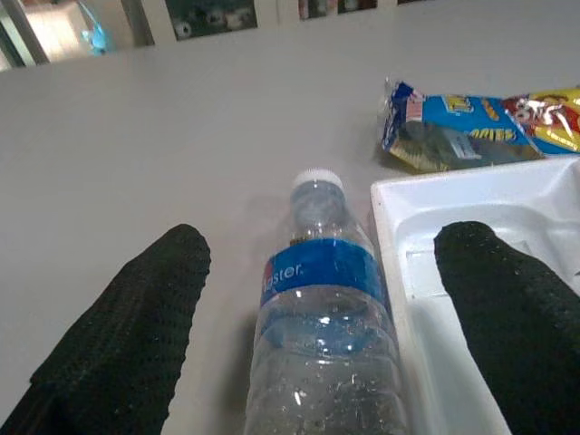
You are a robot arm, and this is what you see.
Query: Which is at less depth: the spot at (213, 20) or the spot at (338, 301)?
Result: I'd say the spot at (338, 301).
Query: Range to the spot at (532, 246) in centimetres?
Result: Depth: 16.9 cm.
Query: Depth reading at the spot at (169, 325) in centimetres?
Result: I'd estimate 7.3 cm.
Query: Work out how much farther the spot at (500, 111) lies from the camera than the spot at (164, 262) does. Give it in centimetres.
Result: 15.1 cm.
